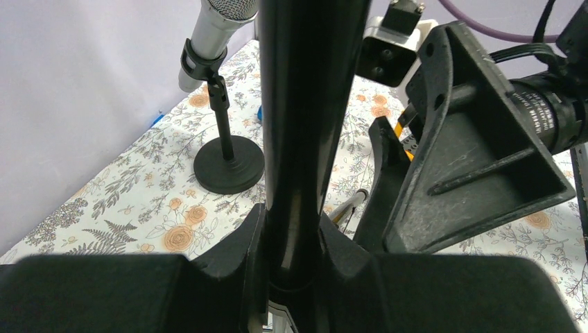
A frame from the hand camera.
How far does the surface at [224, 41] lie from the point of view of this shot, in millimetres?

288

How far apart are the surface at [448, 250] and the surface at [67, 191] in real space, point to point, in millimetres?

556

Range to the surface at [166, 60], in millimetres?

519

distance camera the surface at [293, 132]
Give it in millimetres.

68

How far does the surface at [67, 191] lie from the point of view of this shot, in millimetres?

433

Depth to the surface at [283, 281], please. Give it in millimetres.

116

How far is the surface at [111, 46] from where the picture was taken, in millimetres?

418

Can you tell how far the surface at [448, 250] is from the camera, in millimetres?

415

